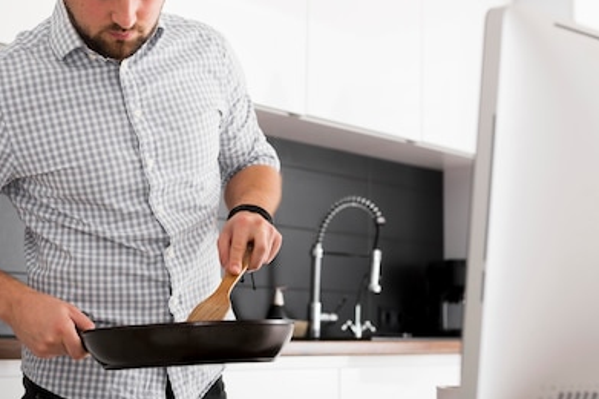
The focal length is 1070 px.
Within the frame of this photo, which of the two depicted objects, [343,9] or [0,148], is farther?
[343,9]

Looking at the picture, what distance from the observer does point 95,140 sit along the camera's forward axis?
5.50 feet

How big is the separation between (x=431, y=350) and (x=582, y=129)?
7.46 ft

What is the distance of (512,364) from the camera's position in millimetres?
926

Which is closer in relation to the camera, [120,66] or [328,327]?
[120,66]

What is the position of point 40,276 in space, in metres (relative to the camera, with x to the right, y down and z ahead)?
(-0.41, 0.12, 1.69)

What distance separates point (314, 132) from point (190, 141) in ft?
5.70

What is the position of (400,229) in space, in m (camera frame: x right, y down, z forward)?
(0.39, 0.11, 4.10)

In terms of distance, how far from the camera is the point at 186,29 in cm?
185

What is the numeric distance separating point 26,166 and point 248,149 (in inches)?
16.4

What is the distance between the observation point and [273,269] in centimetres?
350

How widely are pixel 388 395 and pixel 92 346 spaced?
6.18 ft

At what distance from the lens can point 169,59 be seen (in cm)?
179

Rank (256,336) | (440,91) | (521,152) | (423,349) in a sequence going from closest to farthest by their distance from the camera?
(521,152)
(256,336)
(423,349)
(440,91)

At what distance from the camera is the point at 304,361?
277 centimetres

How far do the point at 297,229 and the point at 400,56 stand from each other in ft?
2.22

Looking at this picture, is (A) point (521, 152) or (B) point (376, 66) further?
(B) point (376, 66)

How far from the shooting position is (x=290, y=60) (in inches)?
124

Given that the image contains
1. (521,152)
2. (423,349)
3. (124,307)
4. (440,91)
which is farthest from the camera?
(440,91)

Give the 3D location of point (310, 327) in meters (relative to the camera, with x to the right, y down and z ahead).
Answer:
(0.03, 0.41, 3.46)

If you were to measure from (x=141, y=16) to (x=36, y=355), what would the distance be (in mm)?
539

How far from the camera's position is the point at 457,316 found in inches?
160

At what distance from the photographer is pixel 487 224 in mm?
901
